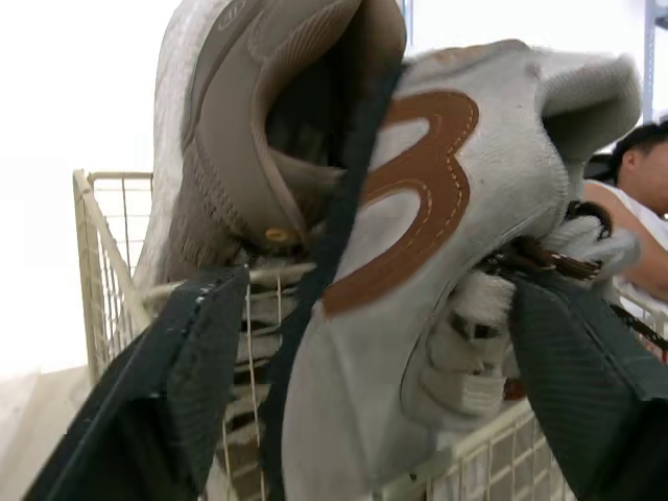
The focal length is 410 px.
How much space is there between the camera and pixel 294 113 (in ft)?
0.484

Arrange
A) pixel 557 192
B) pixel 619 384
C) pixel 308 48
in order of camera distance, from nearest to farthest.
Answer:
pixel 619 384 < pixel 557 192 < pixel 308 48

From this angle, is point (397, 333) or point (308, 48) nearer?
point (397, 333)

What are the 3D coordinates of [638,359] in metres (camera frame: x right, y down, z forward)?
(0.048, 0.017, 0.063)

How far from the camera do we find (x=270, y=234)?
0.150 metres

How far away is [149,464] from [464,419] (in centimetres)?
8.7

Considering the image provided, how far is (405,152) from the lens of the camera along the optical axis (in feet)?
0.354

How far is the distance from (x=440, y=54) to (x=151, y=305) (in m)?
0.118

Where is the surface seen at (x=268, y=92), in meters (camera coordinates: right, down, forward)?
(-0.022, -0.053, 0.138)

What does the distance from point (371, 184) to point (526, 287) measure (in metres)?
0.048

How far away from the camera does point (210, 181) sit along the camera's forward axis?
148 mm

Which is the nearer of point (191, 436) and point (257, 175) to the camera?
point (191, 436)

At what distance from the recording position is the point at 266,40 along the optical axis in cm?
13.4

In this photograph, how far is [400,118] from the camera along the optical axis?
115 millimetres

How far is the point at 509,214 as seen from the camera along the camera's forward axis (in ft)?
0.296

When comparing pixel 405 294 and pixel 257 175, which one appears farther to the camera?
pixel 257 175

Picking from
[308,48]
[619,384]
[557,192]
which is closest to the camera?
[619,384]

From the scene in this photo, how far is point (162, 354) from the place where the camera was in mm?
64

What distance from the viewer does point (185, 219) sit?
0.511 feet

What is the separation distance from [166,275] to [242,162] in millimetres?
58

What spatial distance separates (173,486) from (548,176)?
0.304ft

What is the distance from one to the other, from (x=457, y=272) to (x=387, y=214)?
2.3 centimetres

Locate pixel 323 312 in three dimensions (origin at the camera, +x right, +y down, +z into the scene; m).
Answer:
(-0.003, 0.016, 0.104)
